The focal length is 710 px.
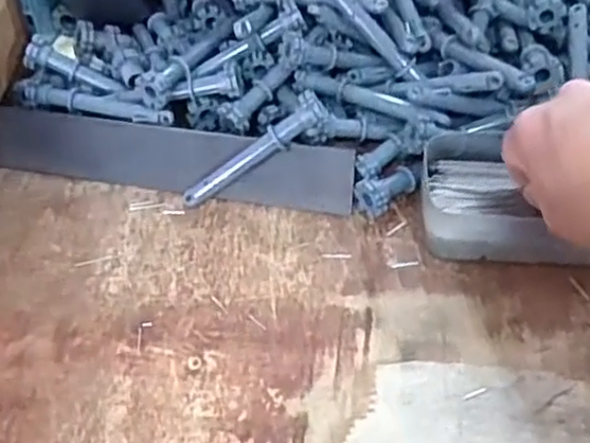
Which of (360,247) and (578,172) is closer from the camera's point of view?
(578,172)

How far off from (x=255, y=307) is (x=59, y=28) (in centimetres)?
27.0

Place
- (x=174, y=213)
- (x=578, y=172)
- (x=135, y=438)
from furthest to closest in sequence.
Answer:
(x=174, y=213) → (x=135, y=438) → (x=578, y=172)

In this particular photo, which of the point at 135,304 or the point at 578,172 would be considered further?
the point at 135,304

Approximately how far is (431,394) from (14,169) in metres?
0.284

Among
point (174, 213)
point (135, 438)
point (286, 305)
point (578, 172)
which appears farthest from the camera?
point (174, 213)

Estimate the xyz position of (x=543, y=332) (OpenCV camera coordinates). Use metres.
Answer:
(0.122, 0.054, 0.354)

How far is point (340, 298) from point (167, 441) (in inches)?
4.38

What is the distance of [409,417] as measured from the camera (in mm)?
327

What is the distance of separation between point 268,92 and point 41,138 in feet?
0.505

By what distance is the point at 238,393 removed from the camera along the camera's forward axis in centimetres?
33.5

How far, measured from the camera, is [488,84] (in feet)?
1.317

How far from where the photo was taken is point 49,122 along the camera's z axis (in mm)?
463

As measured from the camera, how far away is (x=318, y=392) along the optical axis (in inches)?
13.18

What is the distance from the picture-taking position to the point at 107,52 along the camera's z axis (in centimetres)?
46.3

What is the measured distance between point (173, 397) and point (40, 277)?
10.7cm

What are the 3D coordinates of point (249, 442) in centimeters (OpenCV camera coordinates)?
(-2.0, 9.9, 31.9)

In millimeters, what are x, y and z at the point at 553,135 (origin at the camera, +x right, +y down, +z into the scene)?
(108, -36, 302)

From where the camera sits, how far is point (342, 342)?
35.1cm

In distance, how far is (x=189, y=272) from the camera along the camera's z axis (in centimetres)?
38.3

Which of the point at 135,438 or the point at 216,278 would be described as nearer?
the point at 135,438

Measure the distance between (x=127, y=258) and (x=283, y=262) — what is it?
8.6cm

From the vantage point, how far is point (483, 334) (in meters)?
0.353
